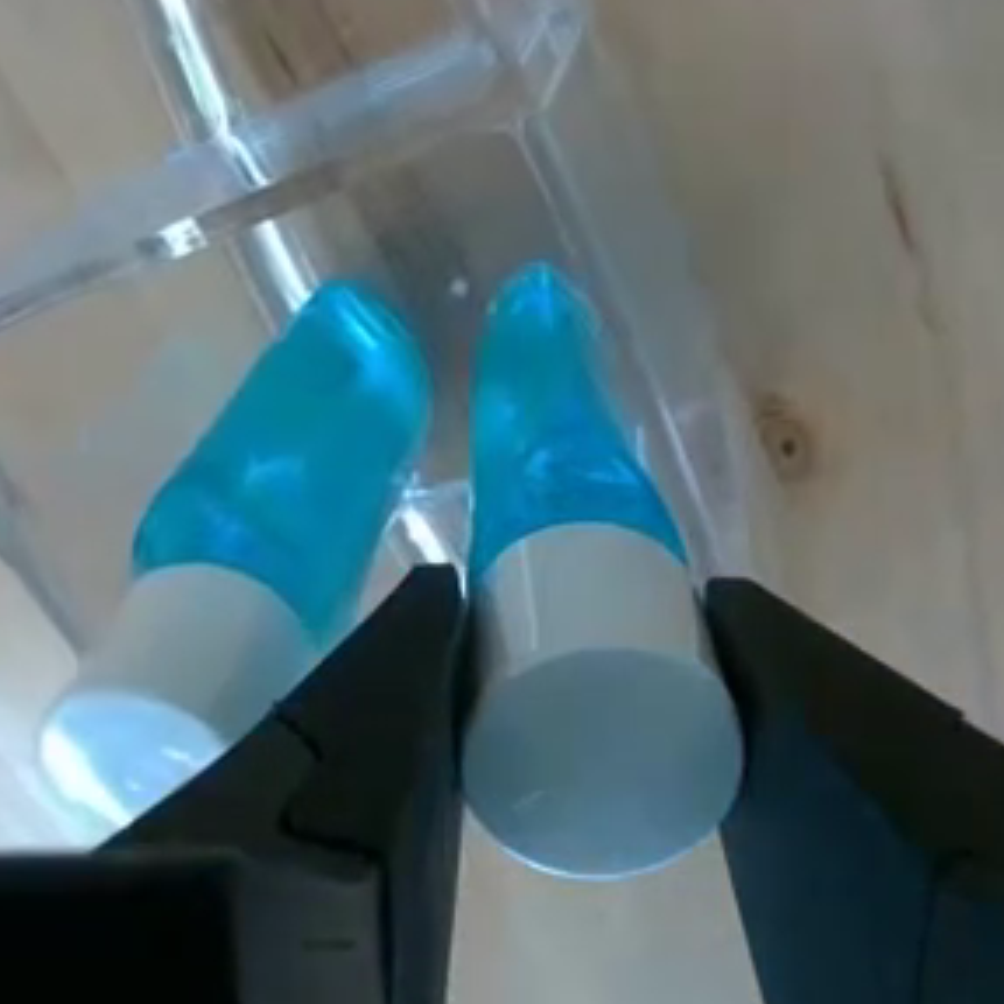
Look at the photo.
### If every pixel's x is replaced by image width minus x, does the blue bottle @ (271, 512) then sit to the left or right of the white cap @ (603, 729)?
right

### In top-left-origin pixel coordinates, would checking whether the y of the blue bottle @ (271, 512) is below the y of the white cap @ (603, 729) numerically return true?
yes

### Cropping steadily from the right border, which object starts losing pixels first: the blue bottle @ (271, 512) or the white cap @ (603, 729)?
the white cap

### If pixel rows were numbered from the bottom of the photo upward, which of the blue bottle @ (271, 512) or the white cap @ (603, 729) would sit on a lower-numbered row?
the white cap

